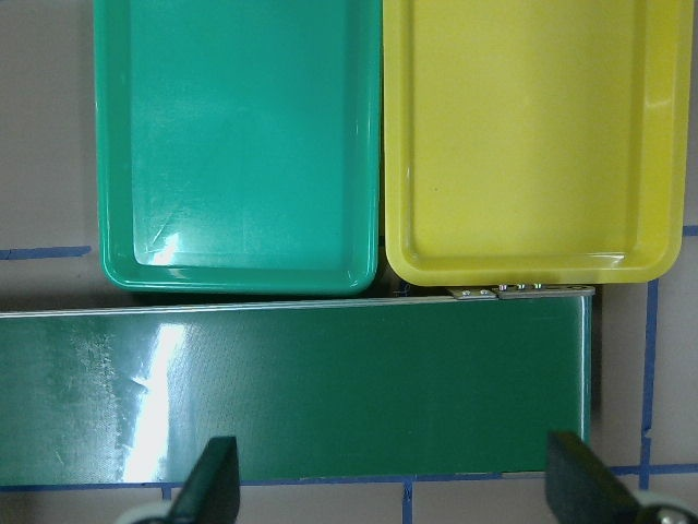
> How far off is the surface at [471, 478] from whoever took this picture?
50.9 centimetres.
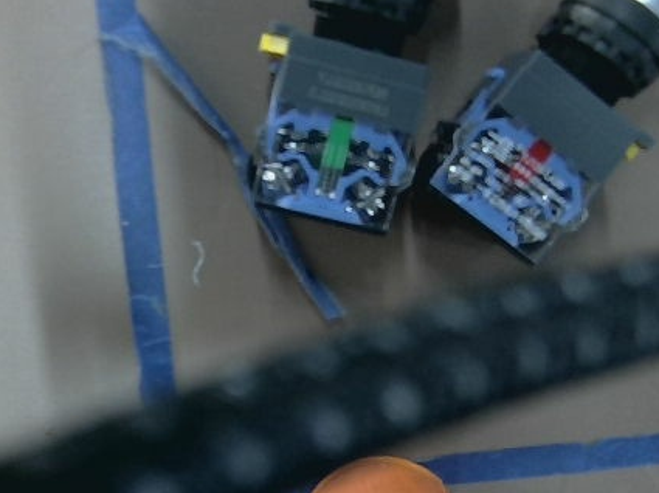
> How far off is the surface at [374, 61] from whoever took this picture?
16.0 centimetres.
